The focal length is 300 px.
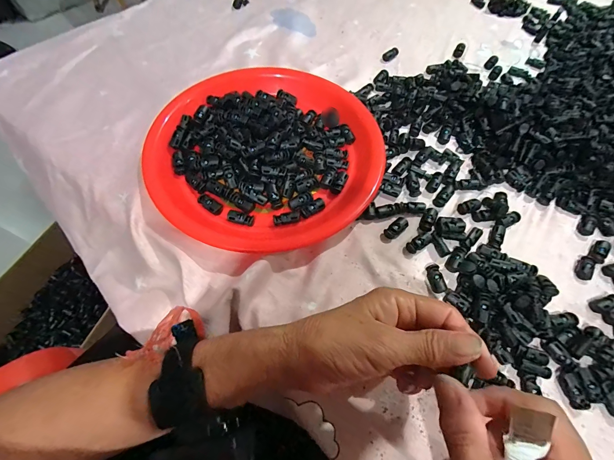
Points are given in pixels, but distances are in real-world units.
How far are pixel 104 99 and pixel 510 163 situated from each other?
51.5cm

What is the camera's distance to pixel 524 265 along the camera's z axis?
301mm

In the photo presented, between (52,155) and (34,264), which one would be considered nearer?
(52,155)

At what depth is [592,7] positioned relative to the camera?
0.542 metres

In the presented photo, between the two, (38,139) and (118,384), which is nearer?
(118,384)

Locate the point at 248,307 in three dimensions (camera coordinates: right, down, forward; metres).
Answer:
(-0.052, 0.070, 0.270)

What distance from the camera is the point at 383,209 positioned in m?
0.325

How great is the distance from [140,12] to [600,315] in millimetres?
715

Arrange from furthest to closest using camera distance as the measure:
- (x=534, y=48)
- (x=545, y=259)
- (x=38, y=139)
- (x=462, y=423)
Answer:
(x=534, y=48), (x=38, y=139), (x=545, y=259), (x=462, y=423)

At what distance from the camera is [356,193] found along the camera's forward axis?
1.053ft

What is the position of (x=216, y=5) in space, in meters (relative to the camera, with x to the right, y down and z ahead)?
(-0.147, -0.367, 0.490)

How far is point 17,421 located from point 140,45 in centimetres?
45.5

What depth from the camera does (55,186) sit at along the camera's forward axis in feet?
1.116

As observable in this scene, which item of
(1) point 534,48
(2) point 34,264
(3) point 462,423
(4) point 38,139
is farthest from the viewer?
(2) point 34,264

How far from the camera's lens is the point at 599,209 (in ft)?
1.100

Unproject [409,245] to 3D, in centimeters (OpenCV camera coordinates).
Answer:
(10.6, 1.6, 31.0)

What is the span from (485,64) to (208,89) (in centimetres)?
41.7

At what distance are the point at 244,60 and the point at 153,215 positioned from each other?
27.2cm

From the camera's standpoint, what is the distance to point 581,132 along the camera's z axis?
1.150 ft

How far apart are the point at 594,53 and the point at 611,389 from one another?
1.537ft

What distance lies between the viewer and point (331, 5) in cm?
52.3

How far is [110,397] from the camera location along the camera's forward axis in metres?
0.199

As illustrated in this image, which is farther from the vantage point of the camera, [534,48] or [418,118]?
[534,48]
